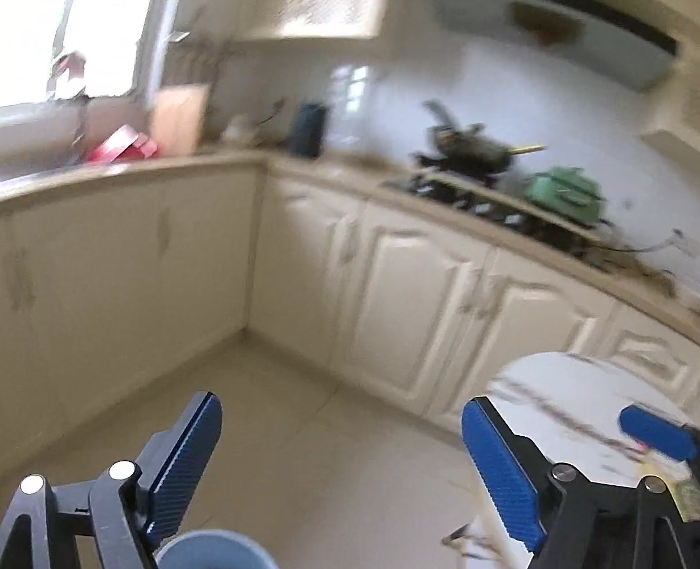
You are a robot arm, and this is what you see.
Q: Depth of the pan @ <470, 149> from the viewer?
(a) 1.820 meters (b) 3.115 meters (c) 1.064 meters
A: c
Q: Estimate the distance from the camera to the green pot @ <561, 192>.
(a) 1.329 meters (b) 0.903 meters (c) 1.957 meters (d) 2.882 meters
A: b
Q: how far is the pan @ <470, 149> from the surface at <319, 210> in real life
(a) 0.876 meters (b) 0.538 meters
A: b
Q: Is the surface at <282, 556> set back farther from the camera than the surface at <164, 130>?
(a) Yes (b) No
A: b
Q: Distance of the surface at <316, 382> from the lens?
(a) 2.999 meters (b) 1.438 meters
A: b
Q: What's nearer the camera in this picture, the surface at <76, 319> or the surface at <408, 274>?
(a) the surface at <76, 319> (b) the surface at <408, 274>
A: a
